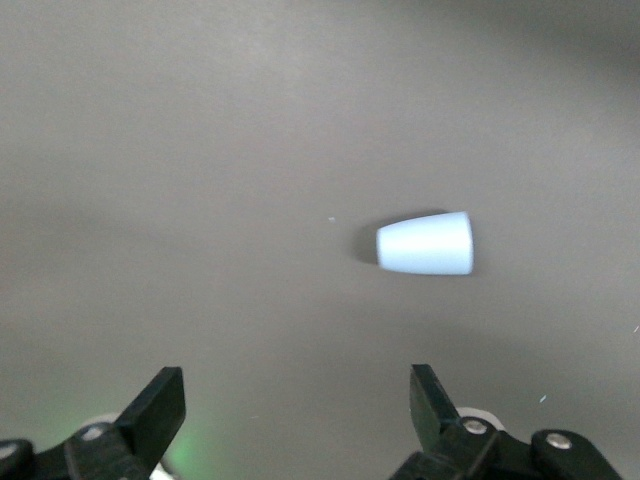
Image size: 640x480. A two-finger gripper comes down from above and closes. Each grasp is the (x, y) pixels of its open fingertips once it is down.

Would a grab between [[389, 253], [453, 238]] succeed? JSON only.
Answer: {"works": false, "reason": "too_narrow"}

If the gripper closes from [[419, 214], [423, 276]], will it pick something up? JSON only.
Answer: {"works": true}

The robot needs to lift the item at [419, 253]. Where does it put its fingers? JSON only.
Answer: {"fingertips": [[419, 211], [422, 278]]}

